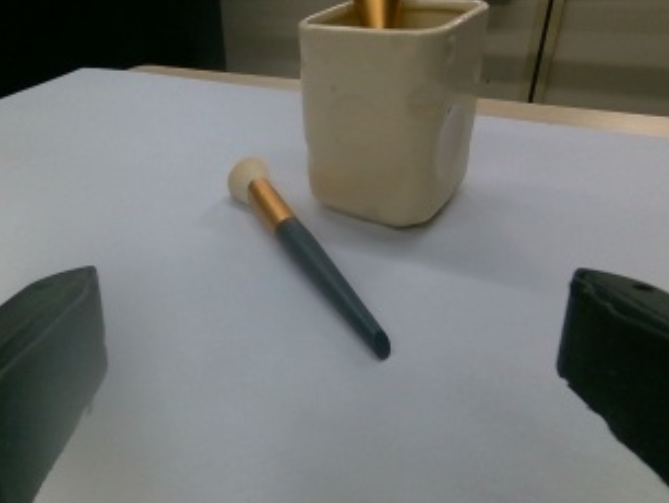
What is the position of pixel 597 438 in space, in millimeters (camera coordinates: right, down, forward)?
(91, 65, 175)

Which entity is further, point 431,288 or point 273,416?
point 431,288

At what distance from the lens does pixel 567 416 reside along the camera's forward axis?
182mm

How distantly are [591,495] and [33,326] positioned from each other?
17.0 cm

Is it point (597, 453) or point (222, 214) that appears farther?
point (222, 214)

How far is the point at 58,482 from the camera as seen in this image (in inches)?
6.33

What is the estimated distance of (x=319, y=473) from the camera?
164mm

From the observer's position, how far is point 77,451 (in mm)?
170

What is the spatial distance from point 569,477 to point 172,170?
0.312m

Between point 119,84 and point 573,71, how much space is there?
1.233 meters

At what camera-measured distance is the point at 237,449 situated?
17.2 cm

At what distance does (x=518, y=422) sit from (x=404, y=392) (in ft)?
0.136

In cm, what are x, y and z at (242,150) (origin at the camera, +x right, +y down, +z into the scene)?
(-7.5, -8.2, 38.2)

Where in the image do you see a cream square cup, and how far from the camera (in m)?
(393,104), 0.233 m

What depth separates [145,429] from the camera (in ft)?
0.584

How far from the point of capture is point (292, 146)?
15.06 inches

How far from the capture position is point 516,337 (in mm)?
214
